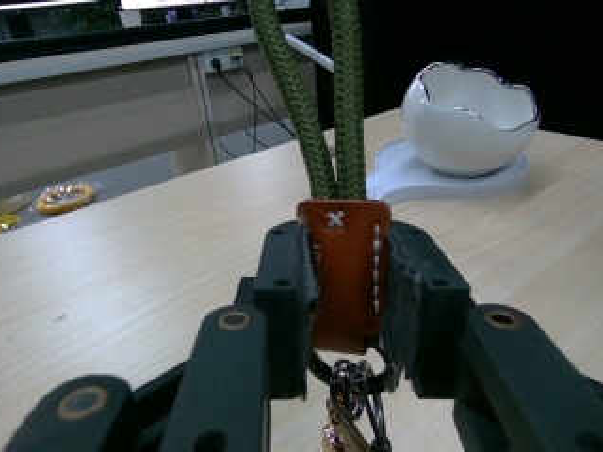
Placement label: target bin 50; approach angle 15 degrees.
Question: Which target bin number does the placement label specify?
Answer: Target bin 50.

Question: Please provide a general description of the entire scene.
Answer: A dark gripper holds a stitched leather item attached to a braided cord above a pale wooden table. A glossy vessel with an uneven rim stands on a base towards the right. In the background, cables are plugged into an outlet beside a grey partition.

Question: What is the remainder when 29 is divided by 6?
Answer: The remainder is 5.

Question: Is it more than 0.1 meters from the camera to the spot at pixel (441, 341)?
Answer: Nope.

Question: Please identify which of the small charm at (349, 390) and the spot at pixel (498, 249) is nearest the camera.
Answer: The small charm at (349, 390).

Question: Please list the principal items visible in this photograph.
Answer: The photograph shows a dark gripper, a brown leather piece with a green cord and metal rings, a white bowl with a jagged rim on a white base, a light wooden table, and some cables by a wall outlet.

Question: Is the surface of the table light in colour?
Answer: Yes, it is light.

